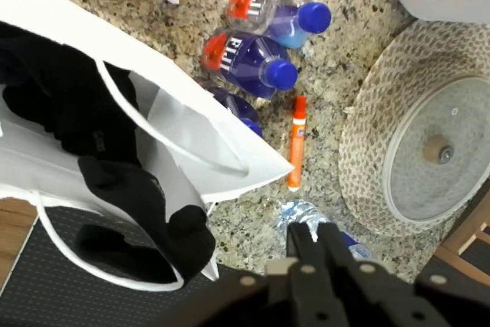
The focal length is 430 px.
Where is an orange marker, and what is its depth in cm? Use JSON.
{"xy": [299, 116], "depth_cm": 55.1}
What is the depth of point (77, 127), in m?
0.497
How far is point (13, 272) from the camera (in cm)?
151.1
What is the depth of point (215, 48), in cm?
54.7
